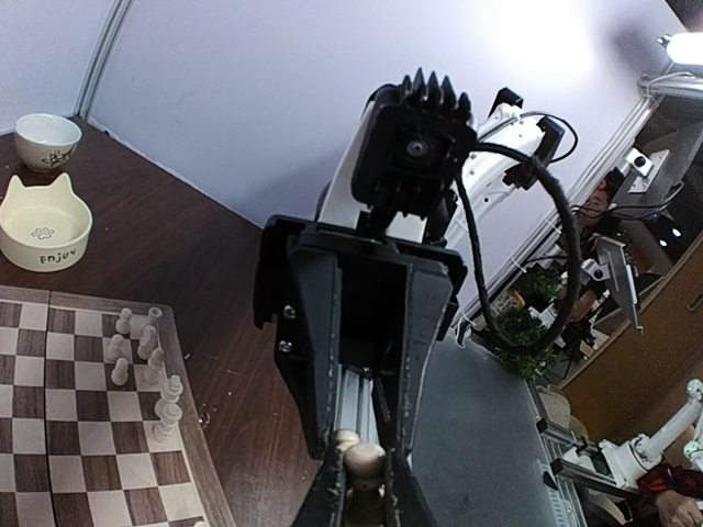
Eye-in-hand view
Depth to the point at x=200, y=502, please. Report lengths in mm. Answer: 243 mm.
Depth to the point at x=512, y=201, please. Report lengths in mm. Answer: 714 mm.
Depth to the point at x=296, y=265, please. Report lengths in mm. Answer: 146 mm.
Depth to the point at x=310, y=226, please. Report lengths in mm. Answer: 172 mm.
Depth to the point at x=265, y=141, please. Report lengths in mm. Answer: 681 mm.
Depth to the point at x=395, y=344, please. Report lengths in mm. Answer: 159 mm.
